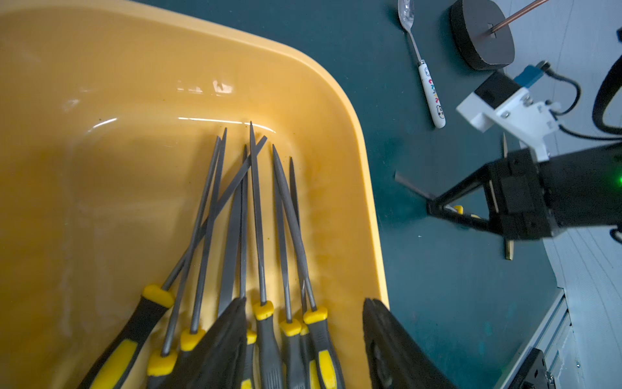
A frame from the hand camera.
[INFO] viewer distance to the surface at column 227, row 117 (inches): 6.0
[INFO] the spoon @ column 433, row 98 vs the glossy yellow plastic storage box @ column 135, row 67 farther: spoon
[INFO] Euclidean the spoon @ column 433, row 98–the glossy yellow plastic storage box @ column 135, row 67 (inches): 12.2
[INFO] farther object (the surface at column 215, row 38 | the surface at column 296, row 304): surface at column 296, row 304
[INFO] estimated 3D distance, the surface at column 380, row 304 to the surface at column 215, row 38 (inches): 5.1
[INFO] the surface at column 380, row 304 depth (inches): 3.5
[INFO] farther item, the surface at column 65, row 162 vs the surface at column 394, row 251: surface at column 394, row 251
